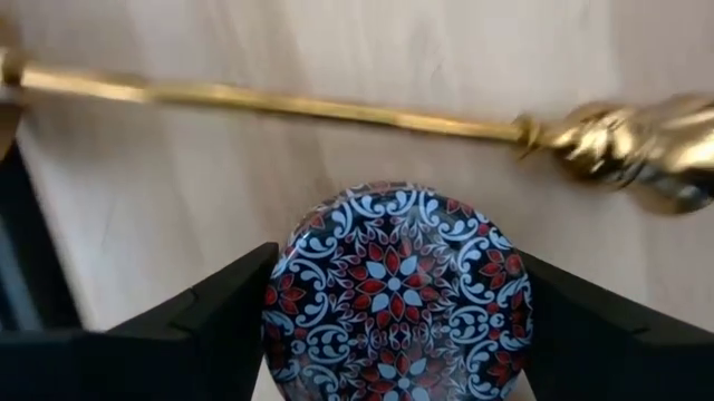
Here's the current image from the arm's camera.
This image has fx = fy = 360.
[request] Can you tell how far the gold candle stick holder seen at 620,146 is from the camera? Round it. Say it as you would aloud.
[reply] Nine centimetres.
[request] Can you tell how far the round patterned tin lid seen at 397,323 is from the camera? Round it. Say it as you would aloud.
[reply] Eight centimetres.
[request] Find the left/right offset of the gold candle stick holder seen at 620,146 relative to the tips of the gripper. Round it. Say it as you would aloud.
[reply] Right: five centimetres.
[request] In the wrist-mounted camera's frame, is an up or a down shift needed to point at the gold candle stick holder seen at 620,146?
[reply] Up.
